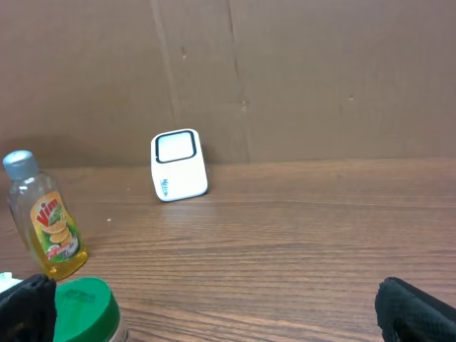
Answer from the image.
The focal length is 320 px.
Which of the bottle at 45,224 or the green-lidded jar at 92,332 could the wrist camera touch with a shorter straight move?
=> the green-lidded jar
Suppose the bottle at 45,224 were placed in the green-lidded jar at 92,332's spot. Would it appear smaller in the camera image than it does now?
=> no
